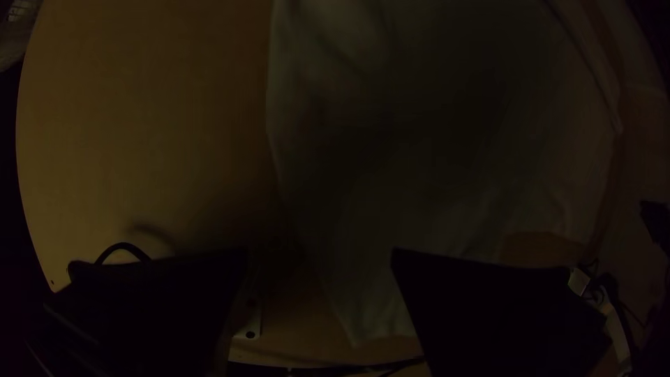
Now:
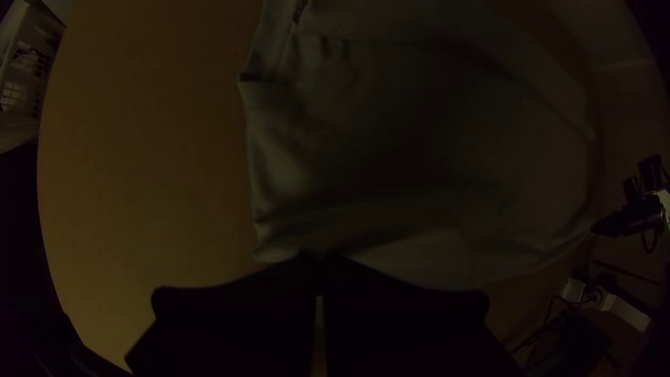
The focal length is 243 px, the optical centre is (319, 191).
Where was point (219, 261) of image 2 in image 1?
[202, 100]
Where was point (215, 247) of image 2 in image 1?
[201, 80]
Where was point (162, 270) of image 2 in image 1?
[126, 118]
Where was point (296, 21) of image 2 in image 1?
out of view
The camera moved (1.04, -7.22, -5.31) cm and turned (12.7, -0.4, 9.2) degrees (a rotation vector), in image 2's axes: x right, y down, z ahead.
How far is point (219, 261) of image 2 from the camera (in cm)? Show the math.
In image 1: (202, 100)
Lens distortion: too large to triangulate
Depth by eye ≈ 18.4 cm
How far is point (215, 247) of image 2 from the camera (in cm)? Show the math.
In image 1: (201, 80)
Lens distortion: too large to triangulate
Depth by eye ≈ 18.3 cm
